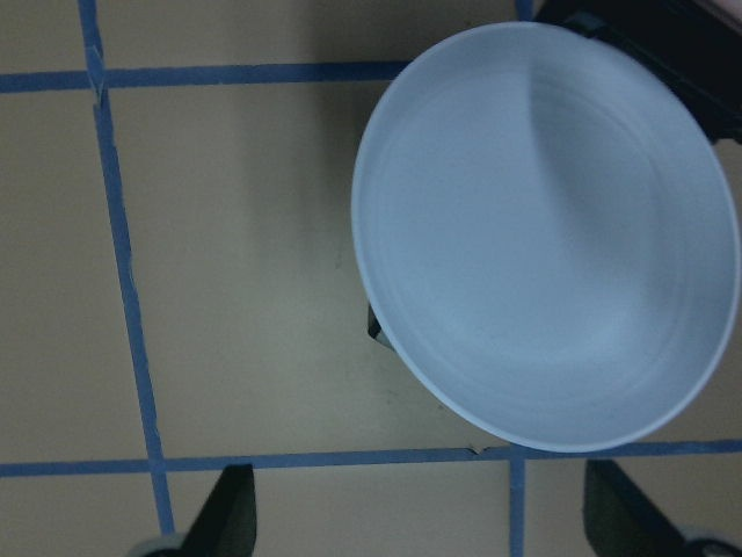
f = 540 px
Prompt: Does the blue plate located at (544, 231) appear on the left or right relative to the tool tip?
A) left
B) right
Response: B)

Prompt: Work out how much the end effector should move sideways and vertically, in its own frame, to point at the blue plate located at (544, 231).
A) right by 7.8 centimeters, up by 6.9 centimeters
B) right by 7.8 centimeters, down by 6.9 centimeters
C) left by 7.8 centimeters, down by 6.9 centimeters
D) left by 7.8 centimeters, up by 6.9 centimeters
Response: A)

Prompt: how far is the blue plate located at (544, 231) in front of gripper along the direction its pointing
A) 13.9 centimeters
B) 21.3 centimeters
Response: A)

